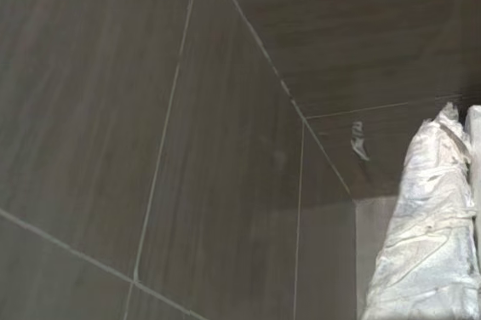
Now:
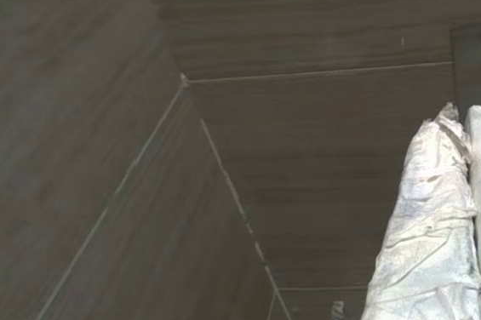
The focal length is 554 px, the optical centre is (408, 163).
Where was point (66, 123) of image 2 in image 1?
[137, 1]
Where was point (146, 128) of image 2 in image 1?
out of view
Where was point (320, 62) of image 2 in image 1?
out of view
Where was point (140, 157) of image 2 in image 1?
[188, 20]
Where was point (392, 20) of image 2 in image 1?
out of view
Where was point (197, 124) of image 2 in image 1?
out of view
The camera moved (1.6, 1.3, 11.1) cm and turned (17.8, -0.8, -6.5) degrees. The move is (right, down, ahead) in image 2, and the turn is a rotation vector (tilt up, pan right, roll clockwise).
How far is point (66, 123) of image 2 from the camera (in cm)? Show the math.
Same point in image 1: (137, 1)
Lens distortion: small
Corrected for the turn = (137, 1) rotated by (-17.8, 0.8, 6.5) degrees = (169, 150)
Parallax in x = 169 - 66 = 103 px
Pixels from centre = 169 - 408 = -239 px
Depth = (focal length * move right - pixels from centre * move ahead) / parallax = (554 * 1.6 - (-239) * 11.1) / 103 = (886.4 - (-2652.9)) / 103 = 3539.3 / 103 = 34.4 cm
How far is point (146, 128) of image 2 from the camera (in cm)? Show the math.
Same point in image 1: out of view, so can't triangulate
Depth: about 43.3 cm
